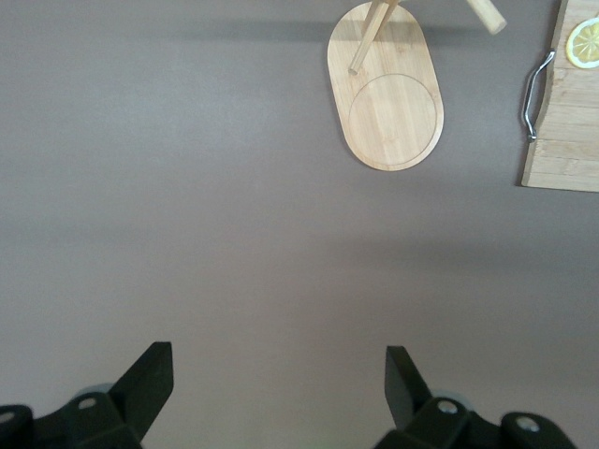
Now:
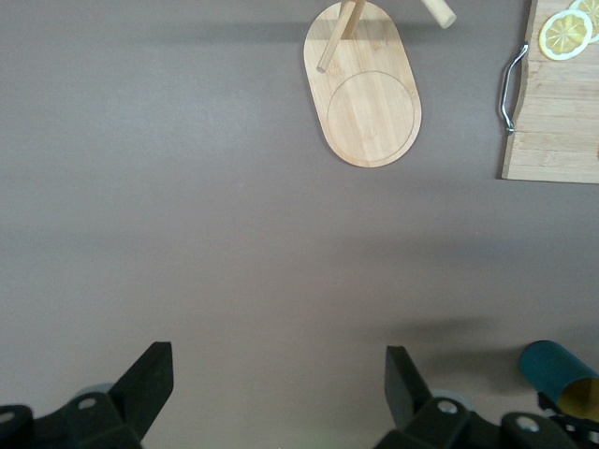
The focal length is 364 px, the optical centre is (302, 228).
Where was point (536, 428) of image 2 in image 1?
on the gripper
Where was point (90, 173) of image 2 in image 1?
[105, 168]
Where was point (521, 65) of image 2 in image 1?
[546, 72]
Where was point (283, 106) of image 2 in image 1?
[304, 106]
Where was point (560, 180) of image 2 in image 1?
[580, 189]
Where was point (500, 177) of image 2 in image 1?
[520, 184]
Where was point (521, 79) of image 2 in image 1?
[546, 86]
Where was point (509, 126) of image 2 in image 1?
[532, 133]
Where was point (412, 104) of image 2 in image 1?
[435, 108]
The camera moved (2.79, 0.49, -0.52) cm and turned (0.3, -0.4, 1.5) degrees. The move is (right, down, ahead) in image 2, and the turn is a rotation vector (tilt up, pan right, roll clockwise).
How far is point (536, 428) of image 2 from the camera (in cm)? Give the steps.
Same point in image 1: it moves with the camera, so can't triangulate
Estimated depth ~ 9.3 cm
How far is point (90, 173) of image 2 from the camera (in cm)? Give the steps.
Same point in image 1: (105, 168)
Lens distortion: small
Without the rotation = (105, 168) rotated by (-0.3, 0.4, -1.5) degrees = (107, 175)
Shift in x = 107 - 90 = 17 px
Pixels from centre = 107 - 302 = -195 px
Depth = (focal length * move right - pixels from centre * move ahead) / shift = (364 * 2.79 - (-195) * (-0.52)) / 17 = (1015.56 - 101.4) / 17 = 914.16 / 17 = 53.8 cm
